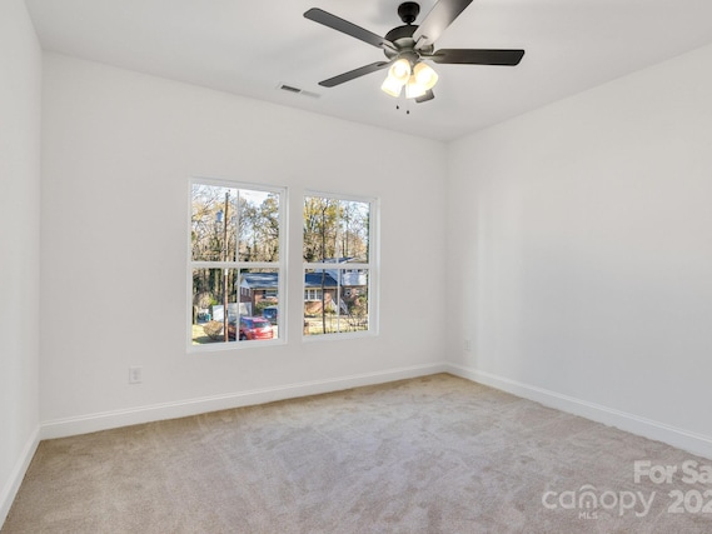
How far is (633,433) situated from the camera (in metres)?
3.08

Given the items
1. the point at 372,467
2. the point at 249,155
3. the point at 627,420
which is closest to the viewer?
the point at 372,467

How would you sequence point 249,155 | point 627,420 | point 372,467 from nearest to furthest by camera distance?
point 372,467 < point 627,420 < point 249,155

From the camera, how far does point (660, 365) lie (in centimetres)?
298

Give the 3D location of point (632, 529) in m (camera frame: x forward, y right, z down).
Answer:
(1.96, 1.34, 1.28)

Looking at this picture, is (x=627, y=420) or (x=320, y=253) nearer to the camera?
(x=627, y=420)

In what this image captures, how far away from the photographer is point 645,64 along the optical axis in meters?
3.02

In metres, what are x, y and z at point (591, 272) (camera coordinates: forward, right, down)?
(3.45, 2.01, 0.04)

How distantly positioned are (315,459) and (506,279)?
263 cm

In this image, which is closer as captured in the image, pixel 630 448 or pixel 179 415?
pixel 630 448

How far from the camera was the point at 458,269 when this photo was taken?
478cm

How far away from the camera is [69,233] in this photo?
9.98ft

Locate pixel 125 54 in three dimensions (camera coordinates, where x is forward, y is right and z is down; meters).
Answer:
(3.01, -1.68, -1.56)

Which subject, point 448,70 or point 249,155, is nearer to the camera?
point 448,70

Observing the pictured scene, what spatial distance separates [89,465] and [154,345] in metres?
0.97

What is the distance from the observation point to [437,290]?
4.89 m

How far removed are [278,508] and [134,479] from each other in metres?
0.94

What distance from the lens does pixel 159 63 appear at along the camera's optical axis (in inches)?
123

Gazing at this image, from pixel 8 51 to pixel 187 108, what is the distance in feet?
4.61

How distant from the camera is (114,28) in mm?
2683

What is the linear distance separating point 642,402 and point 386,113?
10.9ft

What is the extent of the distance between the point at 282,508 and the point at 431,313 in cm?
307

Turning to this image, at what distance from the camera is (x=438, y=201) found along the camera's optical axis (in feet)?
16.1
